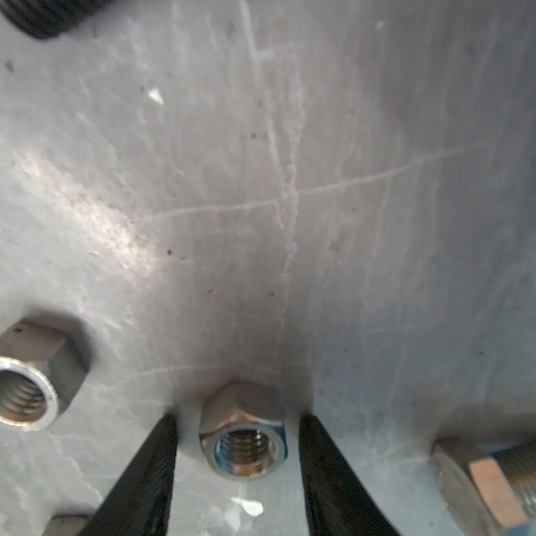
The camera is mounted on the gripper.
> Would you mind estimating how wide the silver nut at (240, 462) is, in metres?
~0.023 metres
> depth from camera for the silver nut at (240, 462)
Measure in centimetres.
~8.8 centimetres
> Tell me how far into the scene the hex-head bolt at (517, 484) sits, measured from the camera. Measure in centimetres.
~8.6 centimetres
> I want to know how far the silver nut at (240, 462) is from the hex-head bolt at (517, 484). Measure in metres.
~0.080 metres
